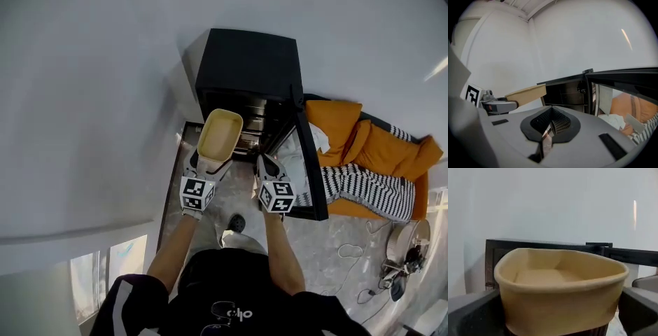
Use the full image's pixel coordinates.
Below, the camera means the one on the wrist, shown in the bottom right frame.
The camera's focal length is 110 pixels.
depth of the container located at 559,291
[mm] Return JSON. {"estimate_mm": 72}
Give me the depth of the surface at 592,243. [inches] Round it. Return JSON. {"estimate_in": 16}
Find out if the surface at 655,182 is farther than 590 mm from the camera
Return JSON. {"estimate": true}
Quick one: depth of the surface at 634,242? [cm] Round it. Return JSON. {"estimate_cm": 98}
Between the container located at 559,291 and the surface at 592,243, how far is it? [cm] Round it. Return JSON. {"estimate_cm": 37}
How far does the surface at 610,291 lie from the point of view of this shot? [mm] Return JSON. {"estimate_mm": 82}
